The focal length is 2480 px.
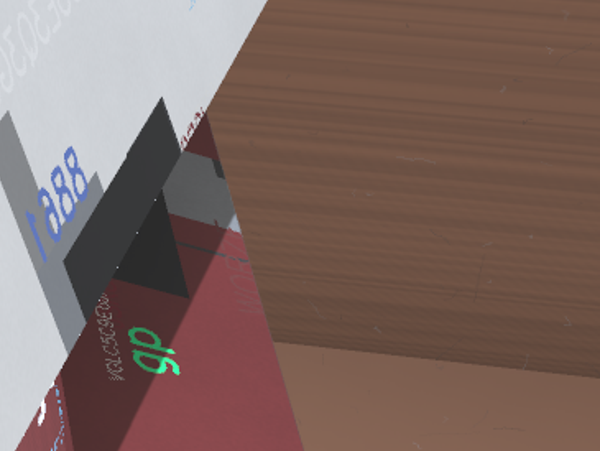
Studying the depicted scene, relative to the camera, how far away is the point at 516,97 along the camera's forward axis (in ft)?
1.769

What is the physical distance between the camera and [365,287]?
0.589 metres

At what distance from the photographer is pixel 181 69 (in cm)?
37.4

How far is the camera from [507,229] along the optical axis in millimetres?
567

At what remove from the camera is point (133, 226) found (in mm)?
341
